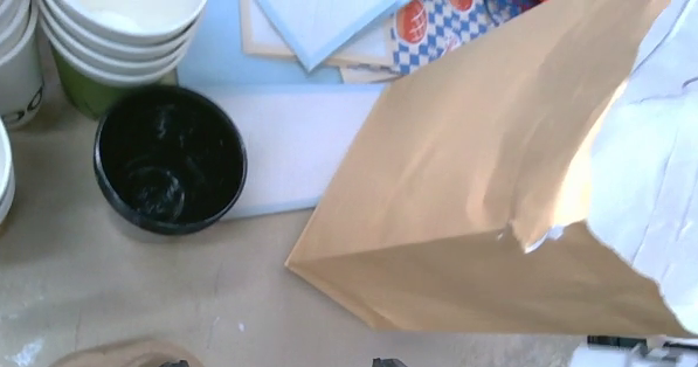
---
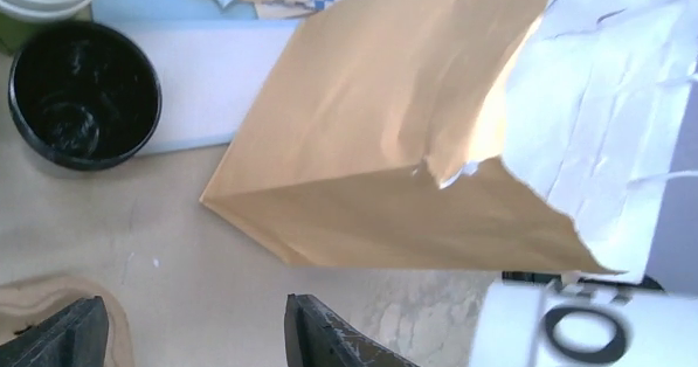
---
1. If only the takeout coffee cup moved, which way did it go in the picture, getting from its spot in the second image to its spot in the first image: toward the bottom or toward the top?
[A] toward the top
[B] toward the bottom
[B] toward the bottom
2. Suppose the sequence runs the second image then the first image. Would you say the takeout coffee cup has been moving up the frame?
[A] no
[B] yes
[A] no
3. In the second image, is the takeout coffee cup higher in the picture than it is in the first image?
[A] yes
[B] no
[A] yes
